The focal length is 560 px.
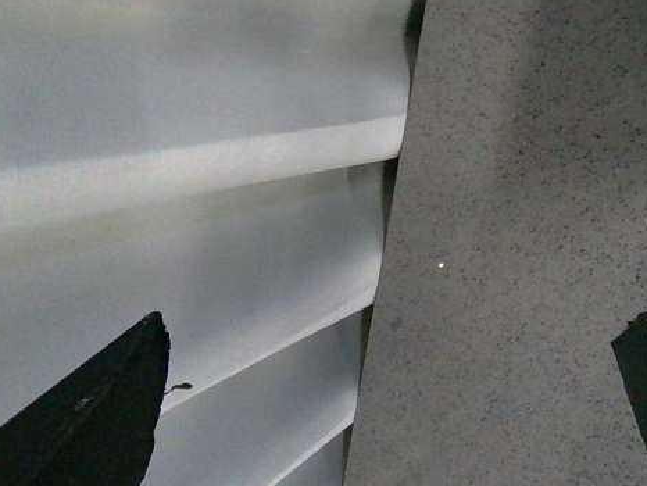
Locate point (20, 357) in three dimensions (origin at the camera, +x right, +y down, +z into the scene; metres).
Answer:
(-0.153, 0.058, 0.286)

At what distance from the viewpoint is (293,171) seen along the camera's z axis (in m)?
0.370

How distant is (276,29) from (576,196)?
23.1 cm

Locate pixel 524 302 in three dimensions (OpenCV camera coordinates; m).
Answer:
(0.148, 0.043, 0.406)

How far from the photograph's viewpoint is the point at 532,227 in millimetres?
389

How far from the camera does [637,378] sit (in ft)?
0.309

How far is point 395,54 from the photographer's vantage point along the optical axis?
17.32 inches

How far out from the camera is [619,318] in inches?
14.23

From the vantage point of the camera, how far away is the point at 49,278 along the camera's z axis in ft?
0.987

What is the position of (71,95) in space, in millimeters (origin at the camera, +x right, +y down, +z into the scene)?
(-114, -67, 249)

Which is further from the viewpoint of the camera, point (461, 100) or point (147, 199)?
point (461, 100)

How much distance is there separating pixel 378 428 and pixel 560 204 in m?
0.285

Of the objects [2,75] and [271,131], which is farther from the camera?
[271,131]

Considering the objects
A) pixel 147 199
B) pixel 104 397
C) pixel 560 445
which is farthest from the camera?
pixel 560 445

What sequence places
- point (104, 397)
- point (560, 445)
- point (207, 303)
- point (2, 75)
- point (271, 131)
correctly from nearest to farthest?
point (104, 397) → point (2, 75) → point (271, 131) → point (207, 303) → point (560, 445)

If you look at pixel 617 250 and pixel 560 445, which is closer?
pixel 617 250

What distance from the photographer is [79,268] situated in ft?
1.025

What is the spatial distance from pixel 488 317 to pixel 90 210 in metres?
0.298

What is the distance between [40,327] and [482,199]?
0.301 m

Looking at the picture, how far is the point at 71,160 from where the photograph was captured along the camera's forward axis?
239mm

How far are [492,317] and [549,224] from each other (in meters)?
0.088

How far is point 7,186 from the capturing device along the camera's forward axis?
224 mm

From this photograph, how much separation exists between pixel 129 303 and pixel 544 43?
1.020 feet
